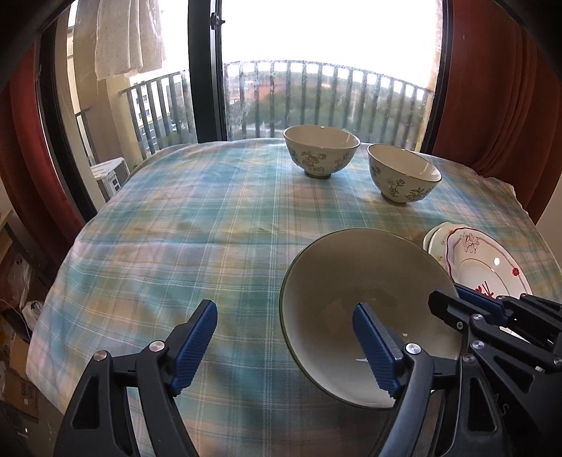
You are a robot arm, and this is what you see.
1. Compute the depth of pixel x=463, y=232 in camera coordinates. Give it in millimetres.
approximately 191 millimetres
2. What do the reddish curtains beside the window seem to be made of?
They seem to be made of fabric.
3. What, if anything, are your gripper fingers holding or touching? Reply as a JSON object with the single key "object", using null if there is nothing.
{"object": "large bowl"}
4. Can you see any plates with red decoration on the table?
Yes, on the right side.
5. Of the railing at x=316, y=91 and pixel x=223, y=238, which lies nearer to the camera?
pixel x=223, y=238
